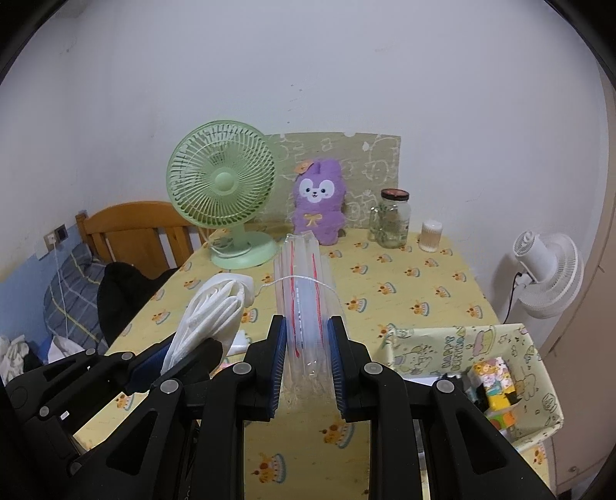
Query: Distance from the spot at <453, 166> to the spot at <214, 341> in cm?
Result: 70.2cm
Query: Distance from the spot at <379, 84> to the spot at <225, 239> in cm?
Result: 58.0cm
Query: Distance from the spot at <496, 161> to the spot at <111, 212> in cm?
Result: 145.4cm
